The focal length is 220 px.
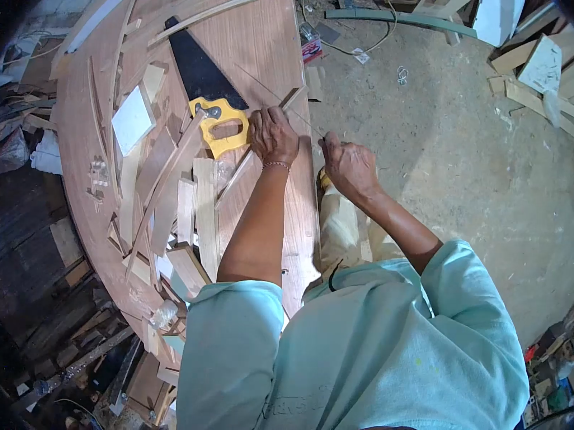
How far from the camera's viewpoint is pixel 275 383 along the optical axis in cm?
15.9

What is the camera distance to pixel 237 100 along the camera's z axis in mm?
377

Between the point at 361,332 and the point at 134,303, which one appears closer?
the point at 361,332

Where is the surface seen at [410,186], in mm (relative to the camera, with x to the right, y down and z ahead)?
(669, -159, 1066)

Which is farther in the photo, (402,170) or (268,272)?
(402,170)

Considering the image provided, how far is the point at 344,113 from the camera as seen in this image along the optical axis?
0.997 meters

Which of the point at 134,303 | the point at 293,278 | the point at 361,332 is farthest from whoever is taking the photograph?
the point at 134,303

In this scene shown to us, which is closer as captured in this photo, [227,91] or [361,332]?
[361,332]

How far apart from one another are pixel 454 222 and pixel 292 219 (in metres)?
1.163

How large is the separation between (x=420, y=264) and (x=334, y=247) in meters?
0.347

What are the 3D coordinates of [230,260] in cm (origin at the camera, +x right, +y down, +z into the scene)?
(-6.1, 4.9, 22.9)

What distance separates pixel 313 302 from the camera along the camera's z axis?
0.284m

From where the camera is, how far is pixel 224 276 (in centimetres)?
21.9

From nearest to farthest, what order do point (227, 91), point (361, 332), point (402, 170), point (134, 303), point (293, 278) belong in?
point (361, 332), point (227, 91), point (293, 278), point (134, 303), point (402, 170)

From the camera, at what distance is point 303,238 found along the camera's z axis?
1.521ft

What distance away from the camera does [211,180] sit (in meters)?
0.444

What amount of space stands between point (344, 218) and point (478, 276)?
572 millimetres

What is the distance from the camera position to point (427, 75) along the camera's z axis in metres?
0.770

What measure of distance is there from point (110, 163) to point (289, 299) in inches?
25.49

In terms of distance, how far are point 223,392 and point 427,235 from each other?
1.046 ft

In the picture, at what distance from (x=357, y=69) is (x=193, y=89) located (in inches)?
34.37

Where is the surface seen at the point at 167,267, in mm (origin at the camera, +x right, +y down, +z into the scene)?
(-370, 159, 599)

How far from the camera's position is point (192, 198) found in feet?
1.491
